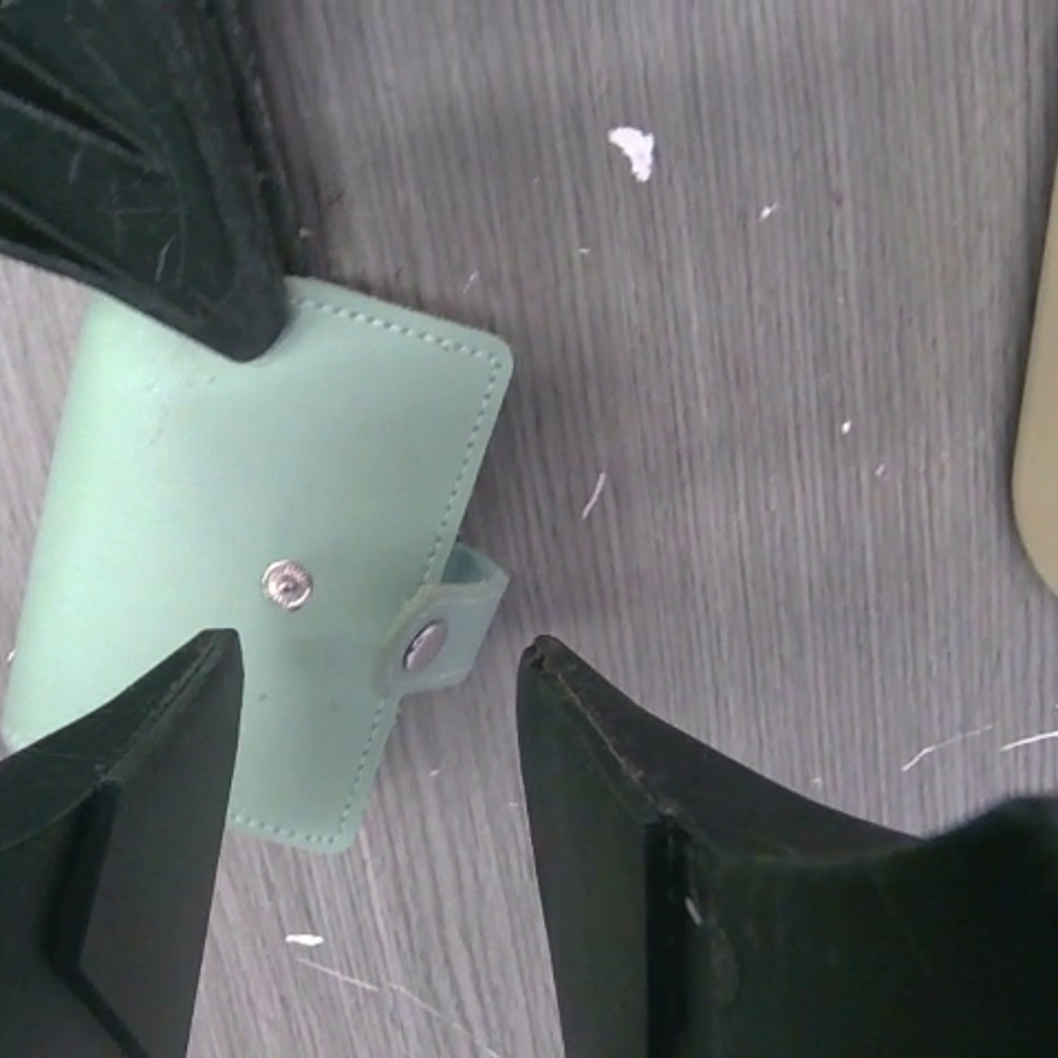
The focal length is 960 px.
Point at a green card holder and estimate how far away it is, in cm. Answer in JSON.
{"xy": [263, 479], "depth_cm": 16.6}
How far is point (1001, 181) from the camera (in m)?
0.17
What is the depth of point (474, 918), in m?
0.22
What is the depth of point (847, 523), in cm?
19.2
